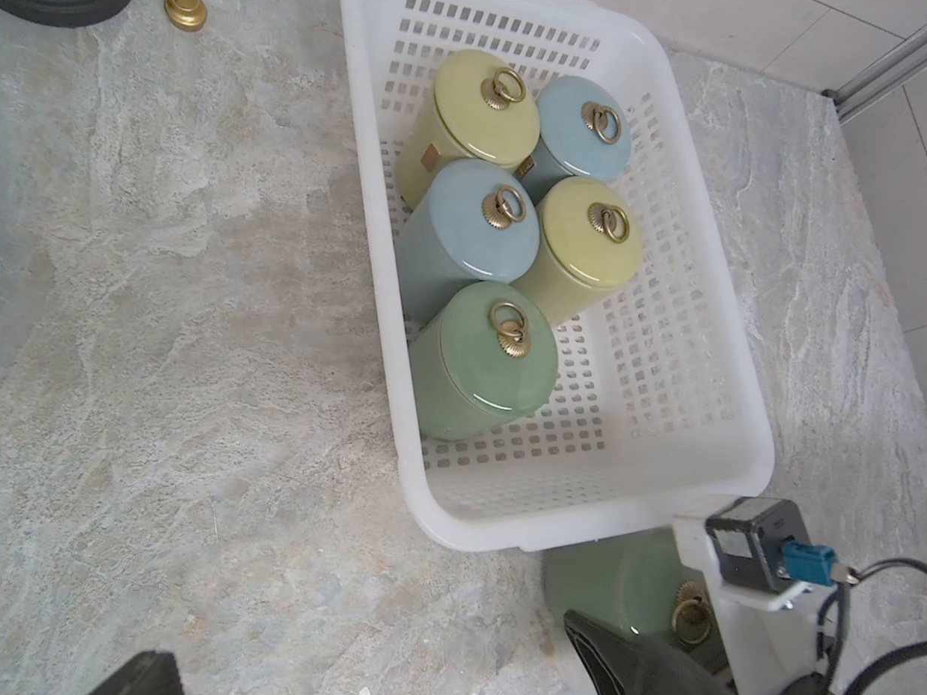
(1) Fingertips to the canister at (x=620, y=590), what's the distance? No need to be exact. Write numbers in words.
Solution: twenty-four centimetres
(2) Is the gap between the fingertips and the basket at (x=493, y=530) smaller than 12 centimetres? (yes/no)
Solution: no
